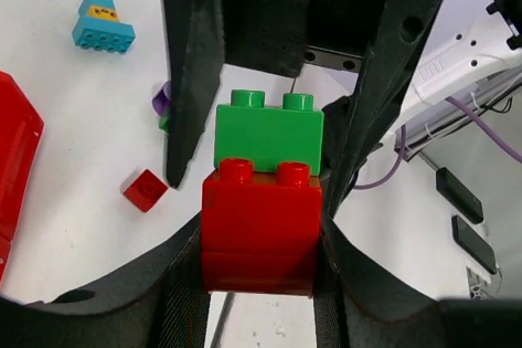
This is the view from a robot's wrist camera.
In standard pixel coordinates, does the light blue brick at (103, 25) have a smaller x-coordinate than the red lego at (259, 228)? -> yes
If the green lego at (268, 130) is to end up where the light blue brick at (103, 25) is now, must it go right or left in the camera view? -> left
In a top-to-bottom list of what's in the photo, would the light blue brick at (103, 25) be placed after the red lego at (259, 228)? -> no
